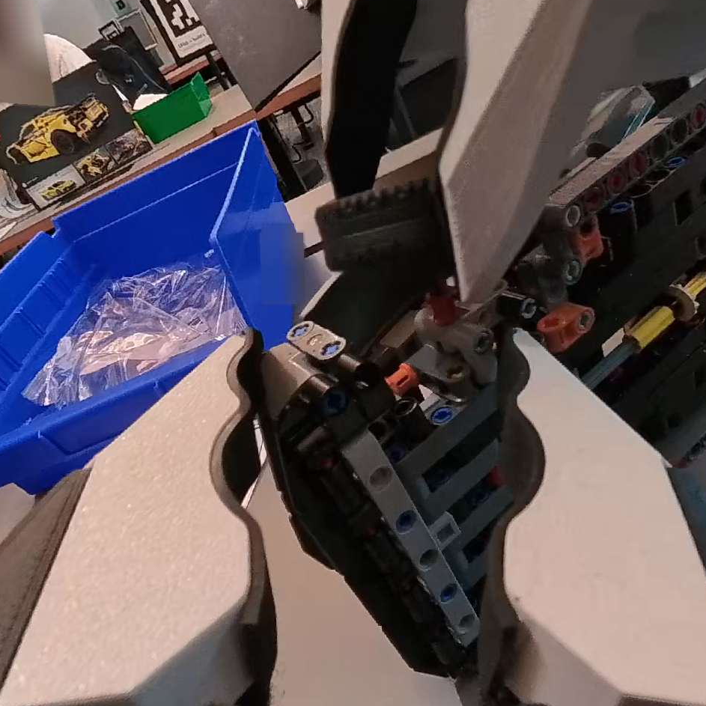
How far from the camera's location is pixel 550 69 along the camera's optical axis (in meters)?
0.093

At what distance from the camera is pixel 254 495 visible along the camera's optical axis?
29.9 centimetres

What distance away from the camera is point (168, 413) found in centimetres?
10.5

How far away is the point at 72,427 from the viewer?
0.346 meters

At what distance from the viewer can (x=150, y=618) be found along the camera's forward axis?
2.68 inches

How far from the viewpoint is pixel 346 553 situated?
0.141m

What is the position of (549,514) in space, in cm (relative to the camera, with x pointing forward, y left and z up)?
(8.0, -2.7, -2.3)

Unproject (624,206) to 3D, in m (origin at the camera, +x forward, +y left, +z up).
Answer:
(0.159, -0.072, 0.037)

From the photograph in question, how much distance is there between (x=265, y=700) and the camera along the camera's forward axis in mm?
202

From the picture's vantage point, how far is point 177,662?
0.207 ft

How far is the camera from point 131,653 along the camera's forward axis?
0.211 feet
